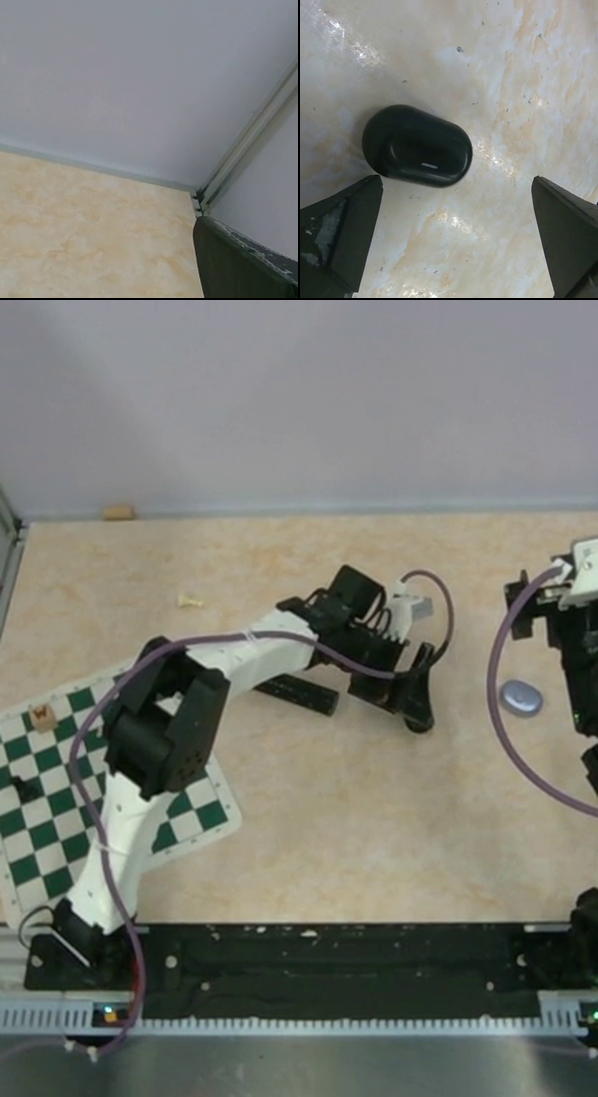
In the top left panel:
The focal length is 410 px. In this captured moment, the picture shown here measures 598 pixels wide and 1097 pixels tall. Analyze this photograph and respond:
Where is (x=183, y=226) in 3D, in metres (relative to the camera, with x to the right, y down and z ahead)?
(0.054, 0.127, 0.671)

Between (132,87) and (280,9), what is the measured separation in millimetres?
223

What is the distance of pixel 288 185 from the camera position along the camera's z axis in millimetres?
619

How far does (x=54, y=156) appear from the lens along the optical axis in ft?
2.233

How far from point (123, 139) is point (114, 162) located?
2.05 inches

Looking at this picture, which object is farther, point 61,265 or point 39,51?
point 39,51

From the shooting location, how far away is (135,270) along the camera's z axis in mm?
565

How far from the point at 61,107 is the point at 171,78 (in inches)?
6.85

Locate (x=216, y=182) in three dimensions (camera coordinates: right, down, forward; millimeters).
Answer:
(119, 62, 761)

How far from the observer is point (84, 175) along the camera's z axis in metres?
0.664

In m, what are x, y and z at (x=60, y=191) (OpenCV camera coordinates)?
(-0.137, 0.065, 0.614)

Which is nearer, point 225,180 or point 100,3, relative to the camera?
point 100,3

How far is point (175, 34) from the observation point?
583 mm

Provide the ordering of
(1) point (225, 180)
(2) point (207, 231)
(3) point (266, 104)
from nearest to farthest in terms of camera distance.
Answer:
(2) point (207, 231)
(3) point (266, 104)
(1) point (225, 180)

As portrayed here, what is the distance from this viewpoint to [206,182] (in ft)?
2.568

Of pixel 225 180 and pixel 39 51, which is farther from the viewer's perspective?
pixel 225 180

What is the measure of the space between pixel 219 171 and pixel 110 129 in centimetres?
21.9

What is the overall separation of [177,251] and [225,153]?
207 mm

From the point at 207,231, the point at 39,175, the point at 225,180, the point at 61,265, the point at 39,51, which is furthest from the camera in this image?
the point at 225,180

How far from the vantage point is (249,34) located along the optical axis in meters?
0.599

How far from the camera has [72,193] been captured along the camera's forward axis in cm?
62.1

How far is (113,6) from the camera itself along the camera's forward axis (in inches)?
21.37
